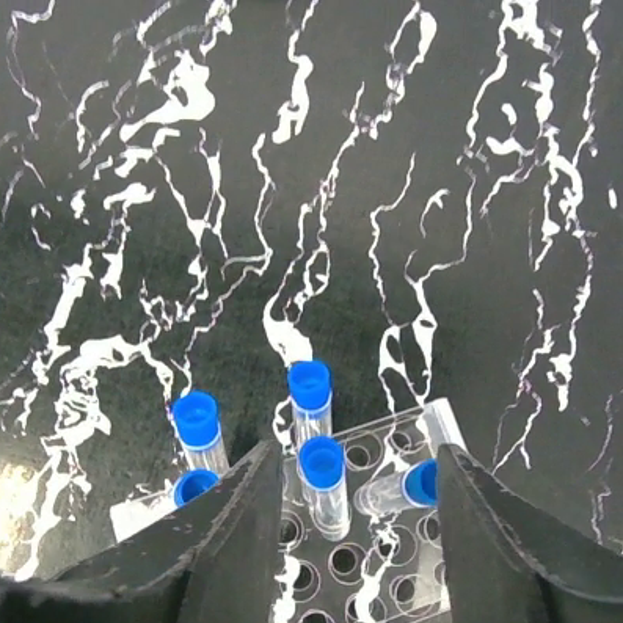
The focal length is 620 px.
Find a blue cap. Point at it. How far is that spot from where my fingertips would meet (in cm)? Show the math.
Where the fingertips would meet: pixel (358, 457), depth ≈ 14.9 cm
Blue cap: pixel (322, 457), depth ≈ 17.4 cm
Ahead = object depth − fingertip depth = 17.4 − 14.9 = 2.5 cm
Right of the fingertips ≈ -1.0 cm
Down from the fingertips ≈ 0.3 cm
Straight-line distance = √(ahead² + right² + down²) = √(2.5² + (-1.0)² + 0.3²) = 2.7 cm
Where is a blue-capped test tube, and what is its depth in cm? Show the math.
Position in the image: (308, 377)
Edge pixels: (292, 406), (330, 401)
Size in the image = √((330 − 292)² + (406 − 401)²) = 38 px
Actual size ≈ 1.2 cm
Distance from the camera = focal length × actual size ÷ size in the image = 620 × 1.2 ÷ 38 = 19.6 cm
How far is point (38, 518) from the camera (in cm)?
25.1
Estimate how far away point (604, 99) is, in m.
0.329
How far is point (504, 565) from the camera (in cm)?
8.0
